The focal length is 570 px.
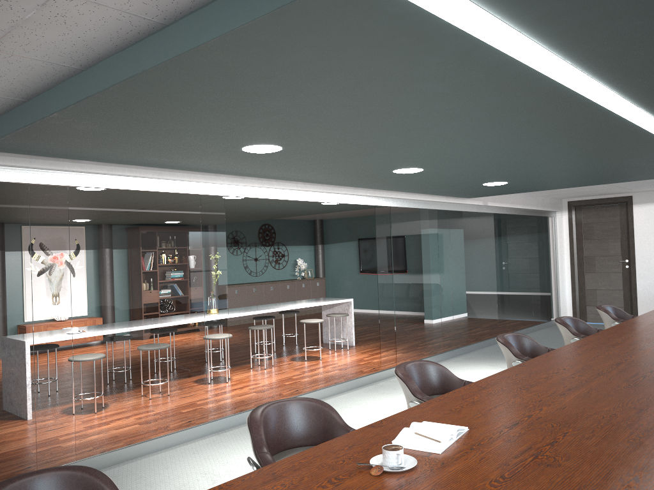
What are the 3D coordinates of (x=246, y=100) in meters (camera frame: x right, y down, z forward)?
(-0.34, -0.61, 2.39)

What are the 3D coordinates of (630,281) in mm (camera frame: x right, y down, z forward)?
(5001, 606, 9346)

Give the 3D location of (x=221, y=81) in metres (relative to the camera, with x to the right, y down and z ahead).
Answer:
(-0.40, -0.61, 2.13)

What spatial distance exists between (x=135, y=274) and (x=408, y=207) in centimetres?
352

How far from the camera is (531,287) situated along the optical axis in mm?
9098

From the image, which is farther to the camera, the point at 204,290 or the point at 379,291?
the point at 379,291

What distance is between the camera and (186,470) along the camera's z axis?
3.68 meters

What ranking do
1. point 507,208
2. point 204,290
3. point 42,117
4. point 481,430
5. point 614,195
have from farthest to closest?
point 614,195 > point 507,208 > point 204,290 > point 42,117 > point 481,430

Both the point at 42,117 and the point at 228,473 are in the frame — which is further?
the point at 228,473

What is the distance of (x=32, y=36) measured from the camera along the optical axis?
2.04m

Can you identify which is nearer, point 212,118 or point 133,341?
point 212,118

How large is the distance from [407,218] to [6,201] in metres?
4.26

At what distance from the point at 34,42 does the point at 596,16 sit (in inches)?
75.4

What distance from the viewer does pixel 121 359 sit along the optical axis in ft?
12.8

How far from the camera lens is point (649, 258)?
9134 millimetres

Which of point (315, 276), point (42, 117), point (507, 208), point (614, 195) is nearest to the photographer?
point (42, 117)

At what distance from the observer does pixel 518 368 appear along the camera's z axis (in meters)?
3.09

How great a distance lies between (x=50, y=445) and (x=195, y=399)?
3.55 feet

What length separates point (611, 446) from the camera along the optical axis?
1.84 metres

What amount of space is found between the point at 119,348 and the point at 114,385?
249 mm

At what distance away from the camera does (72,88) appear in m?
2.37

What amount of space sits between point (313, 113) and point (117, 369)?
235 centimetres

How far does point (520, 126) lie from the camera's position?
123 inches
